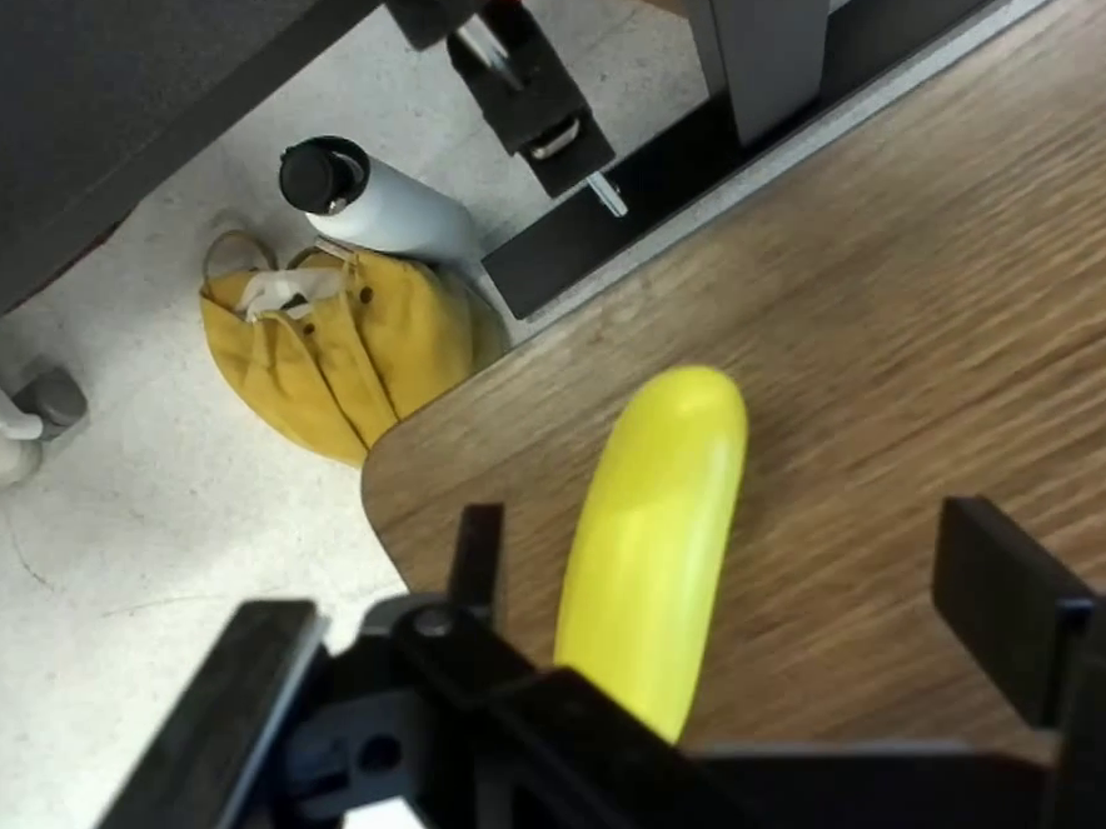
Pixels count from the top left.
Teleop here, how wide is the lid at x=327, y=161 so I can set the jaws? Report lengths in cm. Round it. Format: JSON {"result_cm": 6}
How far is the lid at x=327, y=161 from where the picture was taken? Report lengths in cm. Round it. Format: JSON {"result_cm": 66}
